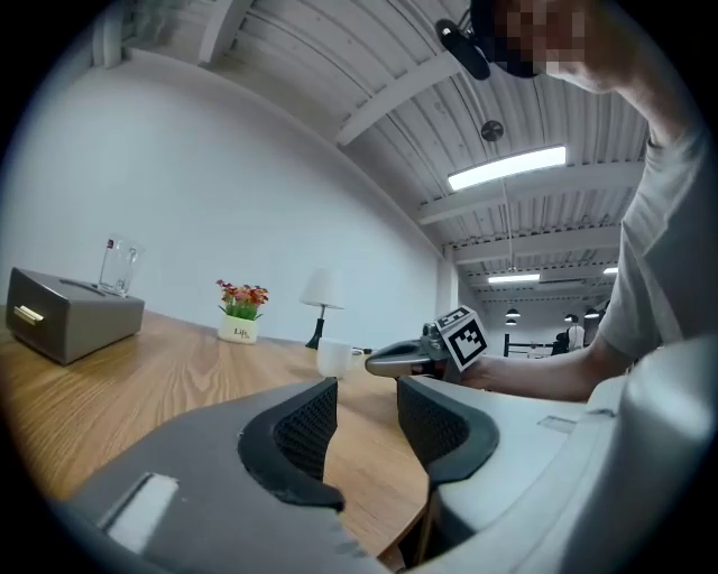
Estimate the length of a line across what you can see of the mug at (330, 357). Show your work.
Actual size ≈ 7.3 cm
Edges: (317, 355), (350, 362)
Apparent size = √((350 - 317)² + (362 - 355)²) = 34 px
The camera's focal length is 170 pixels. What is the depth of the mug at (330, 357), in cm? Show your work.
Distance = focal length × actual size / apparent size = 170 × 7.3 / 34 = 36.5 cm
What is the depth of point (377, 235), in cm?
193.7
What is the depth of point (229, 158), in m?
0.905
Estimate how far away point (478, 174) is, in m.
1.244
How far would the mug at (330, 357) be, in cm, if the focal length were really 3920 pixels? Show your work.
Distance = focal length × actual size / apparent size = 3920 × 7.3 / 34 = 841.6 cm
